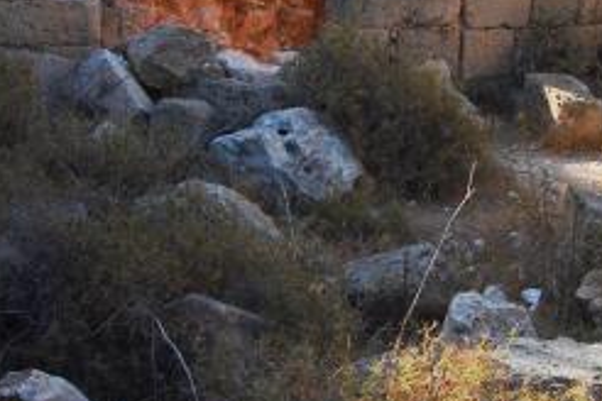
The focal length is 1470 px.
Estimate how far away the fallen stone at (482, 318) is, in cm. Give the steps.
Edges: (441, 323), (534, 323)
Physical size ~ 30.6 cm
Size in pixels = 534 - 441 = 93 px
Distance = focal length * physical size / size in pixels = 1470 * 30.6 / 93 = 483.7 cm
